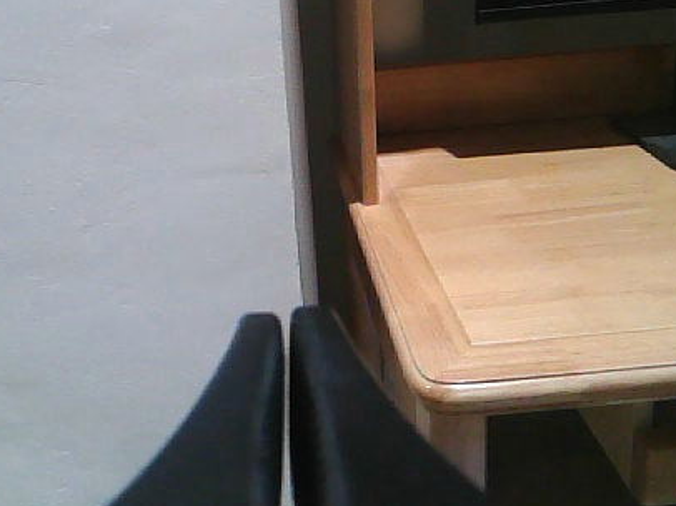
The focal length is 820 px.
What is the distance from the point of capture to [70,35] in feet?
2.287

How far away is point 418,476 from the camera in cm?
8.0

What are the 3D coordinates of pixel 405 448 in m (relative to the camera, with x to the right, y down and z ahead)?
(0.007, 0.019, 0.085)

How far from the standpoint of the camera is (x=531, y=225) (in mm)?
728

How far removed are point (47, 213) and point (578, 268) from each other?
47.1 centimetres

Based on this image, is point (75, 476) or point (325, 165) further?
point (325, 165)

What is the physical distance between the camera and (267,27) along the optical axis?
71.5 centimetres

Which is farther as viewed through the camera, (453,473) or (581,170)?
(581,170)

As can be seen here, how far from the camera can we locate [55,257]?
0.785 meters

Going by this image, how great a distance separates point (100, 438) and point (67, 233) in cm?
23.3

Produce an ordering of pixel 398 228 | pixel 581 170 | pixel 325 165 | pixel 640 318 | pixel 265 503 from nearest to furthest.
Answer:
pixel 265 503 < pixel 640 318 < pixel 398 228 < pixel 581 170 < pixel 325 165

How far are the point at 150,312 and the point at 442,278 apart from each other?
1.054ft

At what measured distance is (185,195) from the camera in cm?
77.5

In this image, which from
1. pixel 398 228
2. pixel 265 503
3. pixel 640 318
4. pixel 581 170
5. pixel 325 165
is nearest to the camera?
pixel 265 503

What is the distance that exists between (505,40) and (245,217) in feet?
1.406

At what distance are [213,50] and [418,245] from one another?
0.249 m

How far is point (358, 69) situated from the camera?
0.747 meters

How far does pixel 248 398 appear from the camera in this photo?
0.306 feet

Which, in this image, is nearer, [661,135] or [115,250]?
[115,250]

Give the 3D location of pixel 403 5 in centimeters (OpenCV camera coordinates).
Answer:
(8.0, -29.7, 97.8)

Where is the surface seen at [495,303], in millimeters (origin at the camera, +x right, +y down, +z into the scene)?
(111, 35, 606)

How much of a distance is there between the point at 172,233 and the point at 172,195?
3.9 centimetres

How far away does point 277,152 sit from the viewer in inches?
30.10
